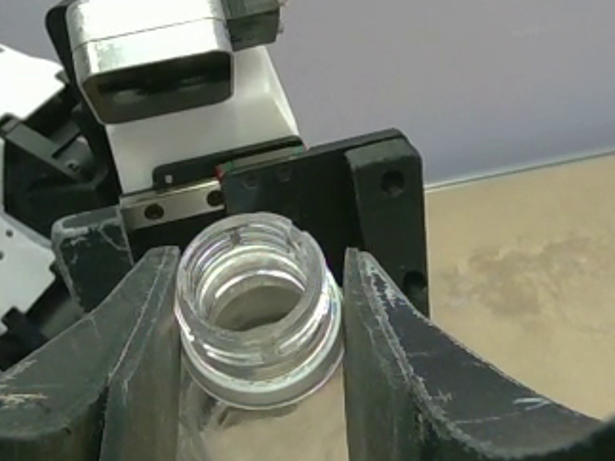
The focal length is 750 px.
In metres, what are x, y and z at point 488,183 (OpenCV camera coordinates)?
(0.179, -0.047, 0.751)

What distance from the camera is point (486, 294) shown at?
635 mm

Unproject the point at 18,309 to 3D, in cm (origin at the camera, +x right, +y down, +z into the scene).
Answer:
(-18.6, 5.1, 47.6)

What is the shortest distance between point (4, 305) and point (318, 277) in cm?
39.8

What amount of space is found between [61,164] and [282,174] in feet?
0.471

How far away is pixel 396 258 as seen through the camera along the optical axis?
0.232m

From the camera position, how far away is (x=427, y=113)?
2.526ft

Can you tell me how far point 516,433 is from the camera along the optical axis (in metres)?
0.035

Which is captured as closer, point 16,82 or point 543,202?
point 16,82

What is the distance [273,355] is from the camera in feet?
0.365

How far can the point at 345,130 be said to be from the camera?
77.5 cm

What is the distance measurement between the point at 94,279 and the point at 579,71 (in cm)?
65.5

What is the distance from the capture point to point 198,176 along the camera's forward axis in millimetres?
238

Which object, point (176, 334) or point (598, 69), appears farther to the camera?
point (598, 69)

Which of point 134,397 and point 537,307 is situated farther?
point 537,307

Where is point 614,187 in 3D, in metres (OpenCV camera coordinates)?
(0.286, -0.041, 0.710)

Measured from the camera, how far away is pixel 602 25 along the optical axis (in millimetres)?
727

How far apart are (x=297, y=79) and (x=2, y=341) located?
387 mm

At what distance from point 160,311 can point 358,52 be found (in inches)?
25.32

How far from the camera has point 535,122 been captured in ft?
2.582

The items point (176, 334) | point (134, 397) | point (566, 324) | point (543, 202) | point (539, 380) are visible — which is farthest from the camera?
point (543, 202)

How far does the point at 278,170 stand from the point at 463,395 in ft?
0.503

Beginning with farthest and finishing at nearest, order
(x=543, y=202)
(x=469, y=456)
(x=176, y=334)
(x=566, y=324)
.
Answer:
(x=543, y=202) → (x=566, y=324) → (x=176, y=334) → (x=469, y=456)
